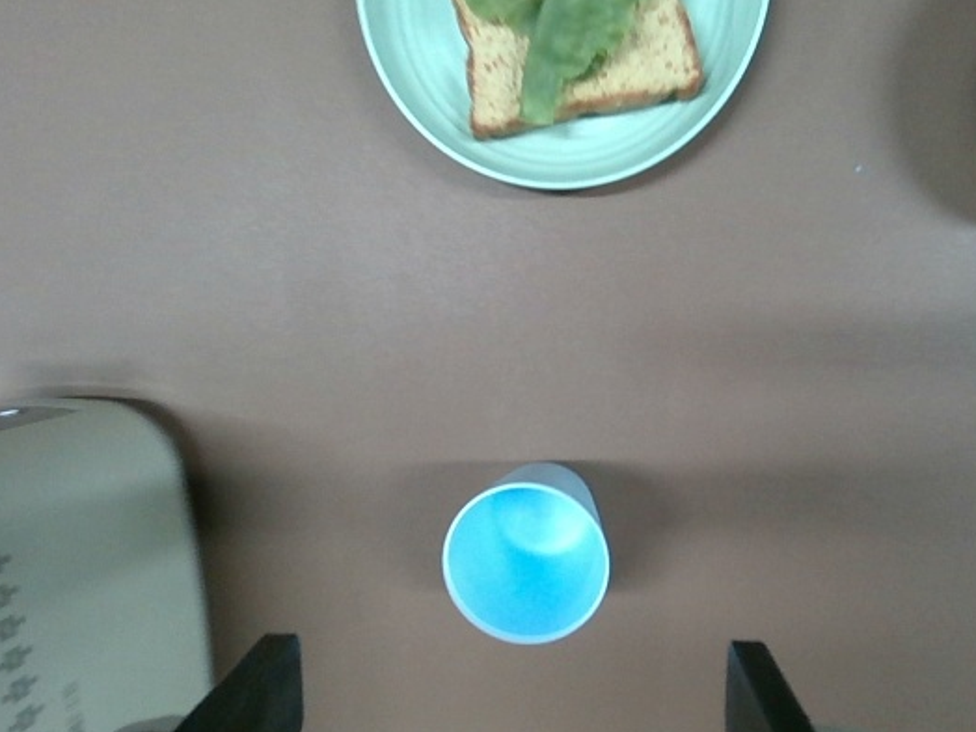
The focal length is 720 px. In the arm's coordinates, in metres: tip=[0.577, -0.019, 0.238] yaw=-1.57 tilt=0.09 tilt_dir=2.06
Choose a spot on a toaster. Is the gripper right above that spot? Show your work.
Toaster: pixel (71, 567)
Going straight down, the gripper lands at: (570, 485)
Gap right in the image ≈ -0.219 m
Gap up in the image ≈ -0.025 m
Image right, in the arm's axes = (cos(yaw), sin(yaw)) = (cos(-1.57), sin(-1.57)) = (0.001, -1.000)
Image up, in the arm's axes = (-sin(yaw), cos(yaw)) = (1.000, 0.001)
Move = gap right · image right + gap up · image up = -0.219 · (0.001, -1.000) + (-0.025) · (1.000, 0.001) = (-0.025, 0.219) m
Goal = tip + move = (0.577, -0.019) + (-0.025, 0.219) = (0.552, 0.200) m
Length of the move = √((-0.025)² + 0.219²) = 0.220 m
Lined up (within 0.02 m)? 0.220 ≥ 0.02, so no
